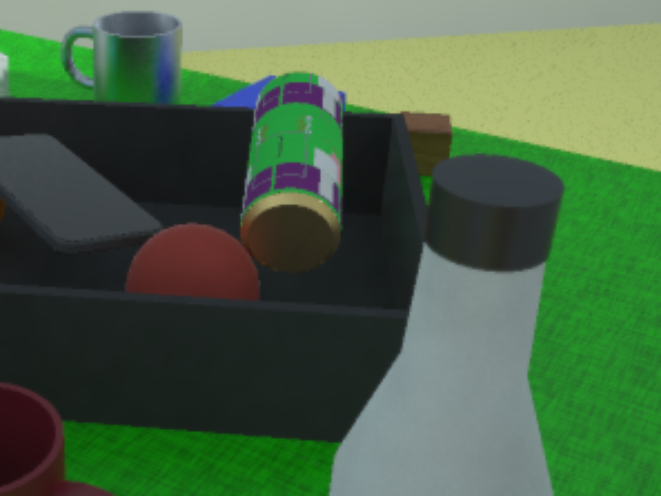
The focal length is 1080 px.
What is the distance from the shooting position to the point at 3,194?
603 mm

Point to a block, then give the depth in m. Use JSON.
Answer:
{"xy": [428, 139], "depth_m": 0.823}

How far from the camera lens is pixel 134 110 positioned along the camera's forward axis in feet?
2.369

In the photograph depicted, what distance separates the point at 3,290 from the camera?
1.632ft

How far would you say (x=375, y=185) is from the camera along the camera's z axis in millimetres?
756

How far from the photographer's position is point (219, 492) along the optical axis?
0.500 m

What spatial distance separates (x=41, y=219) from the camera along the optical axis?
1.902 ft

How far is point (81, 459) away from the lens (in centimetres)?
50.9

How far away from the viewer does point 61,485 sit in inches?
14.75
